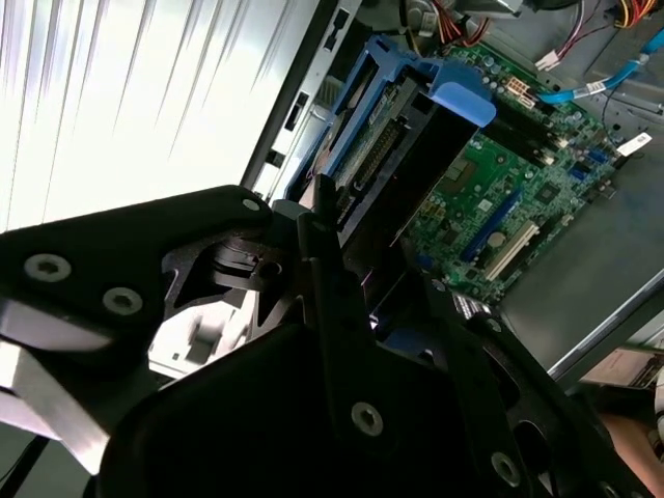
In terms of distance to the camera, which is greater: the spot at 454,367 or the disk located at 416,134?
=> the disk located at 416,134
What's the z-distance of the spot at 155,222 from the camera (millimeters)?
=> approx. 87 mm
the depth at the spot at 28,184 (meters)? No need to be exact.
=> approx. 0.48 m
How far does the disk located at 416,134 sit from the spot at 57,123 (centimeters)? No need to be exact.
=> approx. 47 cm
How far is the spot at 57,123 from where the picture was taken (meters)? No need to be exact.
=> approx. 0.45 m
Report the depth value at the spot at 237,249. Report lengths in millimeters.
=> approx. 104 mm
